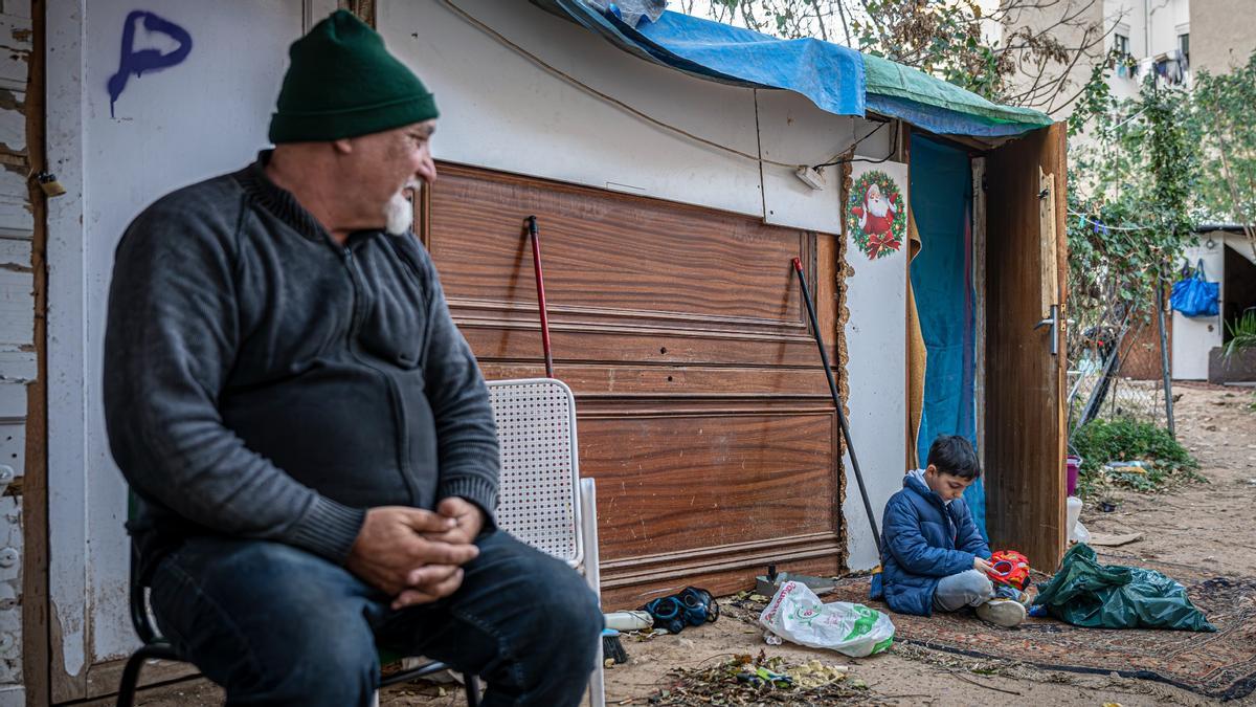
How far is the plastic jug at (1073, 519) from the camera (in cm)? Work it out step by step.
Endpoints: (1076, 496), (1077, 542)
Real span ≈ 27.2 cm
Span in pixels = √((1077 - 1076)² + (542 - 496)²) = 46 px
Focal length ≈ 940 px
Distance from the camera = focal length · real span / span in pixels = 940 · 27.2 / 46 = 555.8 cm
